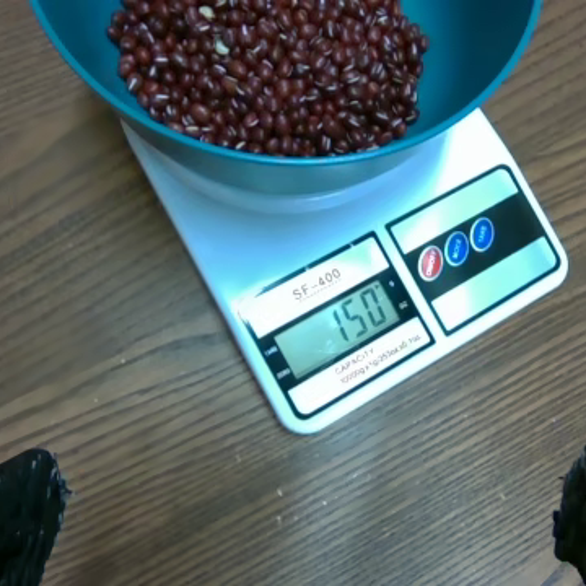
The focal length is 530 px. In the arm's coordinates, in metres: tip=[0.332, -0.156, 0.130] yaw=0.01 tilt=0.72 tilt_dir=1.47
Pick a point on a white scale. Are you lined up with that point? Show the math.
White scale: at (363, 275)
Going straight down, the gripper lands at: (286, 455)
Gap right in the picture ≈ 0.030 m
Gap up in the picture ≈ 0.075 m
Picture right, in the arm's axes = (cos(yaw), sin(yaw)) = (cos(0.01), sin(0.01)) = (1.000, 0.010)
Picture up, in the arm's axes = (-sin(yaw), cos(yaw)) = (-0.010, 1.000)
Move = gap right * picture right + gap up * picture up = 0.030 * (1.000, 0.010) + 0.075 * (-0.010, 1.000) = (0.029, 0.075) m
Goal = tip + move = (0.332, -0.156) + (0.029, 0.075) = (0.361, -0.081) m
Length of the move = sqrt(0.029^2 + 0.075^2) = 0.080 m
Lined up (within 0.02 m)? 0.080 >= 0.02, so no
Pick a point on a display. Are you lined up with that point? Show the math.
Display: at (336, 331)
Going straight down, the gripper lands at: (286, 455)
Gap right in the picture ≈ 0.019 m
Gap up in the picture ≈ 0.051 m
Picture right, in the arm's axes = (cos(yaw), sin(yaw)) = (cos(0.01), sin(0.01)) = (1.000, 0.010)
Picture up, in the arm's axes = (-sin(yaw), cos(yaw)) = (-0.010, 1.000)
Move = gap right * picture right + gap up * picture up = 0.019 * (1.000, 0.010) + 0.051 * (-0.010, 1.000) = (0.018, 0.051) m
Goal = tip + move = (0.332, -0.156) + (0.018, 0.051) = (0.350, -0.105) m
Length of the move = sqrt(0.018^2 + 0.051^2) = 0.054 m
Lined up (within 0.02 m)? 0.054 >= 0.02, so no
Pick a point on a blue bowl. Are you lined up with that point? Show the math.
Blue bowl: at (479, 30)
Going straight down, the gripper lands at: (286, 455)
Gap right in the picture ≈ 0.067 m
Gap up in the picture ≈ 0.159 m
Picture right, in the arm's axes = (cos(yaw), sin(yaw)) = (cos(0.01), sin(0.01)) = (1.000, 0.010)
Picture up, in the arm's axes = (-sin(yaw), cos(yaw)) = (-0.010, 1.000)
Move = gap right * picture right + gap up * picture up = 0.067 * (1.000, 0.010) + 0.159 * (-0.010, 1.000) = (0.065, 0.160) m
Goal = tip + move = (0.332, -0.156) + (0.065, 0.160) = (0.397, 0.004) m
Length of the move = sqrt(0.065^2 + 0.160^2) = 0.173 m
Lined up (within 0.02 m)? 0.173 >= 0.02, so no
